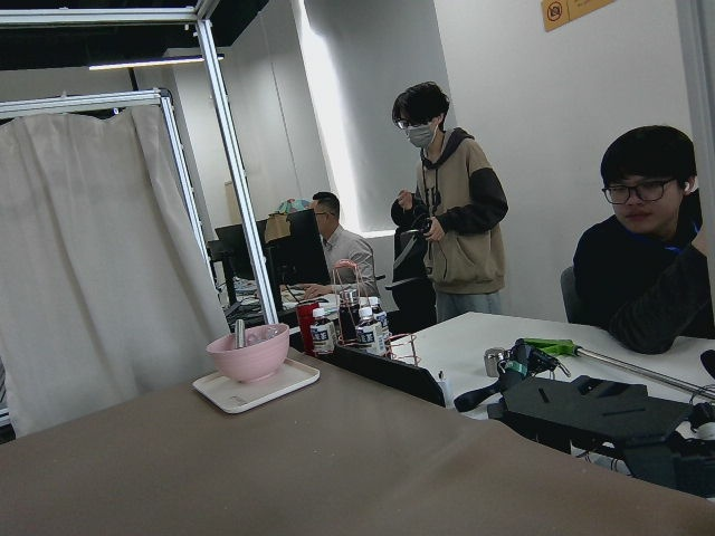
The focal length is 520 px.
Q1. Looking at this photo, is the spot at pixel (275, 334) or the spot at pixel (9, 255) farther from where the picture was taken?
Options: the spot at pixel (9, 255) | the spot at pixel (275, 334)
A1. the spot at pixel (9, 255)

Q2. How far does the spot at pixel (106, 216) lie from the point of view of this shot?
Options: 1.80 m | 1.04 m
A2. 1.80 m

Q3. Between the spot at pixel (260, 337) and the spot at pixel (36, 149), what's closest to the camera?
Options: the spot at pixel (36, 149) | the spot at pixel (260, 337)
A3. the spot at pixel (260, 337)

